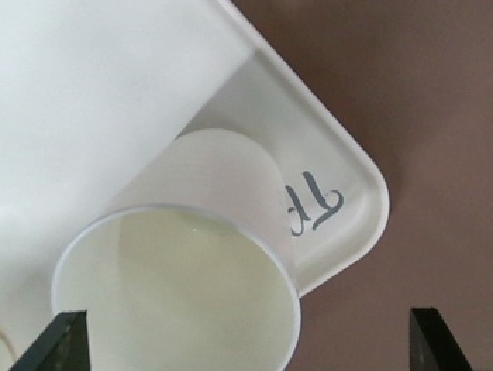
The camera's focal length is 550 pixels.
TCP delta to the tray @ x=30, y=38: left: 92 millimetres; up: 85 millimetres; forward: 67 millimetres
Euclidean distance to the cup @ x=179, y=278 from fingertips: 59 millimetres
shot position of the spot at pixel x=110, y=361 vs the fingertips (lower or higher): lower
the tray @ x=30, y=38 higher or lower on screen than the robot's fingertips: higher
